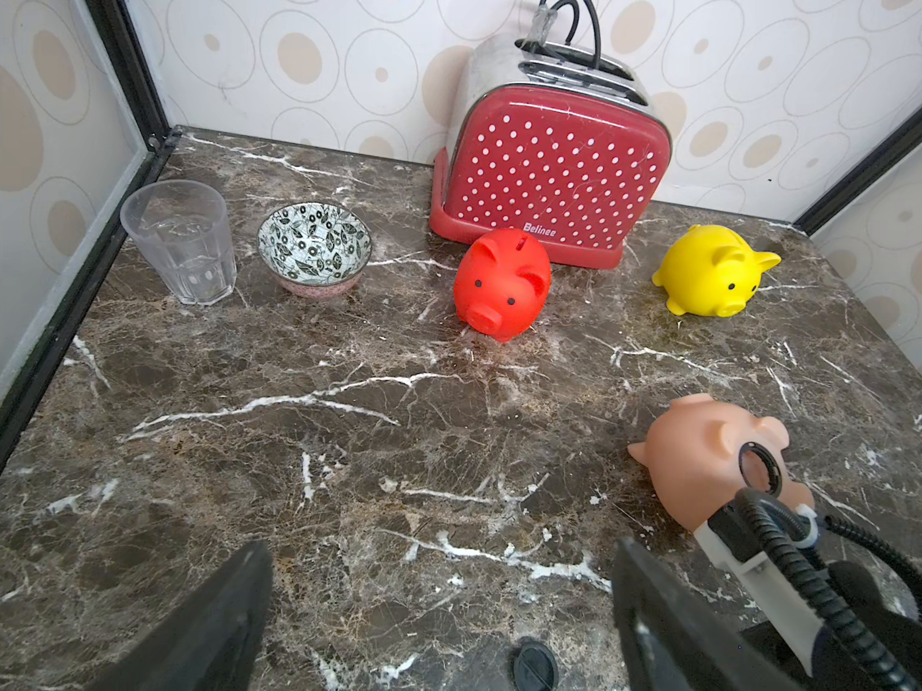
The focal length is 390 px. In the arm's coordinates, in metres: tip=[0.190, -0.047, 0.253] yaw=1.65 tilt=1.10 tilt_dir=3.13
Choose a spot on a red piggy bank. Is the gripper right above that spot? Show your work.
Red piggy bank: at (504, 274)
Going straight down, the gripper lands at: (378, 616)
Error right in the image ≈ 0.095 m
Error up in the image ≈ 0.263 m
Image right, in the arm's axes = (cos(yaw), sin(yaw)) = (cos(1.65), sin(1.65)) = (-0.079, 0.997)
Image up, in the arm's axes = (-sin(yaw), cos(yaw)) = (-0.997, -0.079)
Move = error right · image right + error up · image up = 0.095 · (-0.079, 0.997) + 0.263 · (-0.997, -0.079) = (-0.270, 0.074) m
New position = tip + move = (0.190, -0.047) + (-0.270, 0.074) = (-0.080, 0.027) m
Distance to move = √((-0.270)² + 0.074²) = 0.280 m
Lined up (within 0.02 m)? 0.280 ≥ 0.02, so no
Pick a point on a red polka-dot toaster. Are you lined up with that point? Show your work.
Red polka-dot toaster: at (550, 164)
Going straight down, the gripper lands at: (378, 616)
Error right in the image ≈ 0.150 m
Error up in the image ≈ 0.398 m
Image right, in the arm's axes = (cos(yaw), sin(yaw)) = (cos(1.65), sin(1.65)) = (-0.079, 0.997)
Image up, in the arm's axes = (-sin(yaw), cos(yaw)) = (-0.997, -0.079)
Move = error right · image right + error up · image up = 0.150 · (-0.079, 0.997) + 0.398 · (-0.997, -0.079) = (-0.409, 0.118) m
New position = tip + move = (0.190, -0.047) + (-0.409, 0.118) = (-0.219, 0.071) m
Distance to move = √((-0.409)² + 0.118²) = 0.426 m
Lined up (within 0.02 m)? 0.426 ≥ 0.02, so no
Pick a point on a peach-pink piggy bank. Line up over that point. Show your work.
Peach-pink piggy bank: at (688, 452)
Going straight down, the gripper lands at: (378, 616)
Error right in the image ≈ 0.252 m
Error up in the image ≈ 0.110 m
Image right, in the arm's axes = (cos(yaw), sin(yaw)) = (cos(1.65), sin(1.65)) = (-0.079, 0.997)
Image up, in the arm's axes = (-sin(yaw), cos(yaw)) = (-0.997, -0.079)
Move = error right · image right + error up · image up = 0.252 · (-0.079, 0.997) + 0.110 · (-0.997, -0.079) = (-0.130, 0.243) m
New position = tip + move = (0.190, -0.047) + (-0.130, 0.243) = (0.060, 0.196) m
Distance to move = √((-0.130)² + 0.243²) = 0.276 m
Lined up before the move (within 0.02 m)? 0.276 ≥ 0.02, so no
